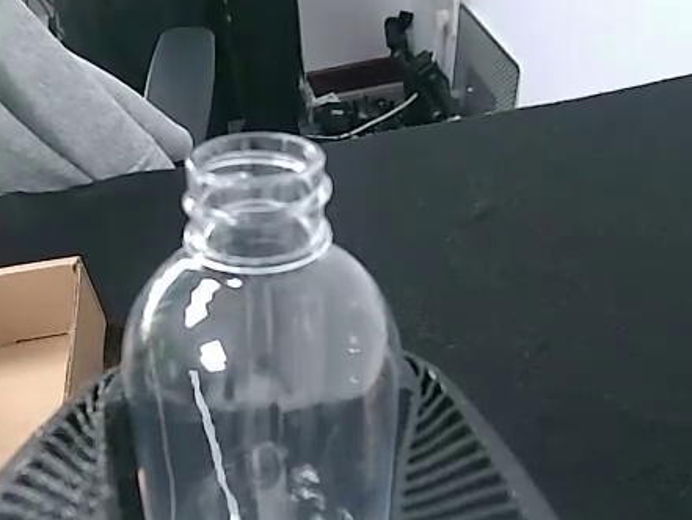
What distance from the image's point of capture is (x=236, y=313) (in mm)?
99

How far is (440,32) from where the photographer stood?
1.205 meters

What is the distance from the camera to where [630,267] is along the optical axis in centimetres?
36.9

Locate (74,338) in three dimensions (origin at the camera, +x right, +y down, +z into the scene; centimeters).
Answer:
(-12.5, 3.6, 31.9)

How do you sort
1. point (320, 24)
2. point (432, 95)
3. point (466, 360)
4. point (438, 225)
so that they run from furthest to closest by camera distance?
point (320, 24) > point (432, 95) > point (438, 225) > point (466, 360)

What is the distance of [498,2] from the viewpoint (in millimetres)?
1012

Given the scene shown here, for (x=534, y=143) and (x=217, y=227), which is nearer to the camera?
(x=217, y=227)

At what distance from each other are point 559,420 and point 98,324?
0.223 m

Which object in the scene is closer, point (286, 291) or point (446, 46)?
point (286, 291)

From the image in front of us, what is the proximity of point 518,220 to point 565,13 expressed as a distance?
1.852 ft

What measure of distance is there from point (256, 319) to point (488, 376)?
252 millimetres

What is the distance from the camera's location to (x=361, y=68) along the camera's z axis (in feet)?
4.666

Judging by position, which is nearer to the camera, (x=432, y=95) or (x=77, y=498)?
(x=77, y=498)

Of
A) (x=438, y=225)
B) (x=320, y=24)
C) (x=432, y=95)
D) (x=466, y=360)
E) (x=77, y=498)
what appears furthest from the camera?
(x=320, y=24)

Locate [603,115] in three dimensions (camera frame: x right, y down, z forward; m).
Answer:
(0.156, -0.088, 0.453)

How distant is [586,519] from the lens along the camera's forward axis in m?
0.286

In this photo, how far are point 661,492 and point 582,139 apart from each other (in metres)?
0.221

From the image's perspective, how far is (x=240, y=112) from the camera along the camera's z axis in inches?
39.91

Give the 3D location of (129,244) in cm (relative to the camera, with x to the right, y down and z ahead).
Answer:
(-13.1, -0.9, 42.1)

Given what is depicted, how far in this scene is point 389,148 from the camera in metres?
0.456

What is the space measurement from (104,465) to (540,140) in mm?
390

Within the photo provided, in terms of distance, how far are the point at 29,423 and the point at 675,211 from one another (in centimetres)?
34.9

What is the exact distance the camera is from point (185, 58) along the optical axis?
0.676 meters
